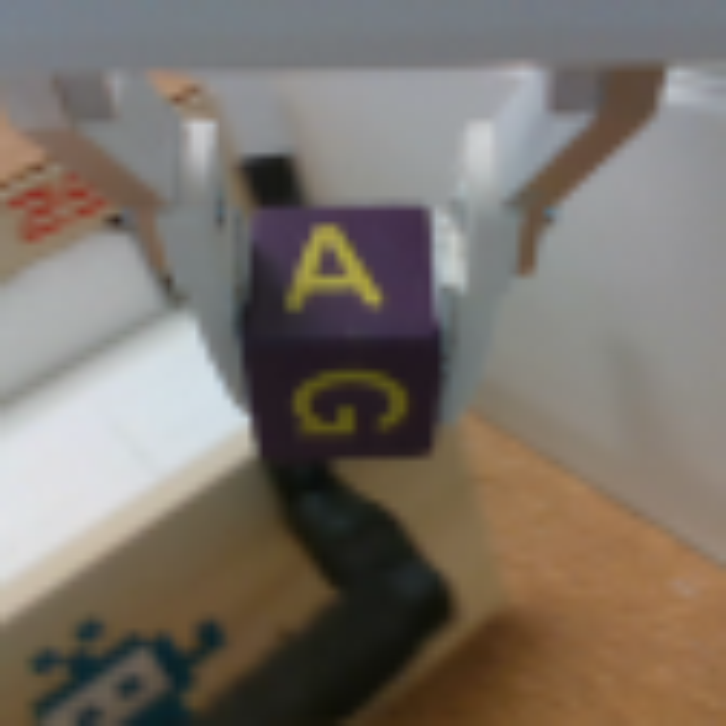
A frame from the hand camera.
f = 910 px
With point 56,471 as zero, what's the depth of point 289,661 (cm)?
-17 centimetres
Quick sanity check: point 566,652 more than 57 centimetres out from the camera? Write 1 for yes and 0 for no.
0
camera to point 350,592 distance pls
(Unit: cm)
29 centimetres
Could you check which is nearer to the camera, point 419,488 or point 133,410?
Point 419,488
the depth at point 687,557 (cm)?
46 centimetres
